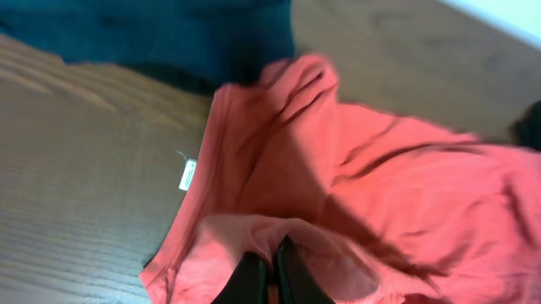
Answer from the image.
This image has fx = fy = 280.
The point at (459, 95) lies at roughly 0.451 m from the camera.
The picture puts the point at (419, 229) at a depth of 0.366 m.
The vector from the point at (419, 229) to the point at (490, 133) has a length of 0.234 m.
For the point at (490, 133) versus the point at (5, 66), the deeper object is the point at (490, 133).
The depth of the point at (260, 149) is 0.314 m.
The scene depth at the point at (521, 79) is 0.507 m.
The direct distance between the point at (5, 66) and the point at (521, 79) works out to 0.768 m.
